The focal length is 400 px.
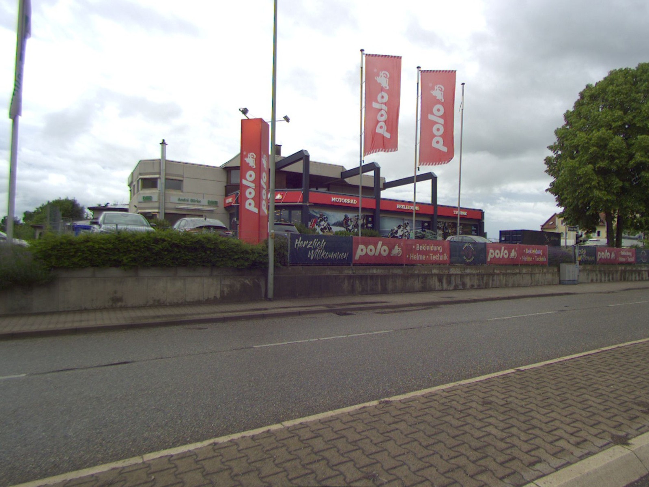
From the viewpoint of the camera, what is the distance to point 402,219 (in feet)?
124

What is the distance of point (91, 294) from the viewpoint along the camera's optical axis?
1014 cm

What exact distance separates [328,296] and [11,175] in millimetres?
9259

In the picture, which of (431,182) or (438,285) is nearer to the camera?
(438,285)

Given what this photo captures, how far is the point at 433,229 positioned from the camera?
35.7 m

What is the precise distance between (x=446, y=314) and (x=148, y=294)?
783 cm

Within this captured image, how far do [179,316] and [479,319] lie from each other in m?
7.91

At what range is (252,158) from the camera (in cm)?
1334

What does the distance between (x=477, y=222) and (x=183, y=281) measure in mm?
37845

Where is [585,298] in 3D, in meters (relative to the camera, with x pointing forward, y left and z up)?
(13.66, -9.05, -1.84)

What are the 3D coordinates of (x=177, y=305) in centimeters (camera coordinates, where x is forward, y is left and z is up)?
(1074, 392, -160)

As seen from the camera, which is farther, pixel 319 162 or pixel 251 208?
pixel 319 162

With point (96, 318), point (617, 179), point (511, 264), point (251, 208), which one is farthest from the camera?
point (617, 179)

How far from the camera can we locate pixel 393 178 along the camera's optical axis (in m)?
44.2

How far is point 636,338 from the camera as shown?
20.4ft

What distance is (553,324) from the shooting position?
8258 millimetres

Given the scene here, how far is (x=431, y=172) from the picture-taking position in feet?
129

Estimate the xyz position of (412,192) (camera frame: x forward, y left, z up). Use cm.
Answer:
(1708, -379, 212)

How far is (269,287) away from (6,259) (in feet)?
21.1

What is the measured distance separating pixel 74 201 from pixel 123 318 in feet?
256

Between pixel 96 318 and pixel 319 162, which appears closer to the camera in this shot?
pixel 96 318

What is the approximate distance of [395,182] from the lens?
4397cm

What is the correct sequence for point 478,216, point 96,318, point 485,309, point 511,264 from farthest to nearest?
1. point 478,216
2. point 511,264
3. point 485,309
4. point 96,318
